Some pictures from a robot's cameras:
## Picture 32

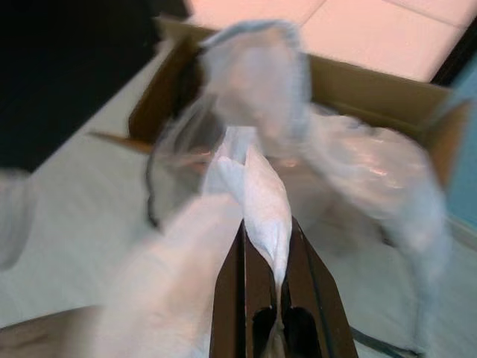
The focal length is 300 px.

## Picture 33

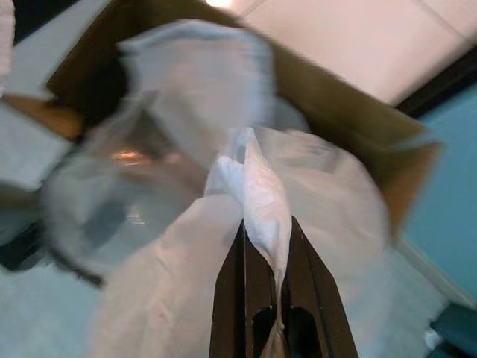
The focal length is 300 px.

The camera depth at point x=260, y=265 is eight centimetres.
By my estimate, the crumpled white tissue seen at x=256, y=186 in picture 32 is nine centimetres from the camera.
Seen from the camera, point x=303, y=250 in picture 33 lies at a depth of eight centimetres.
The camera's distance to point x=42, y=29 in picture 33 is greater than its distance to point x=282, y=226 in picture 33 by seventy-five centimetres.
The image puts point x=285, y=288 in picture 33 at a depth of seven centimetres.
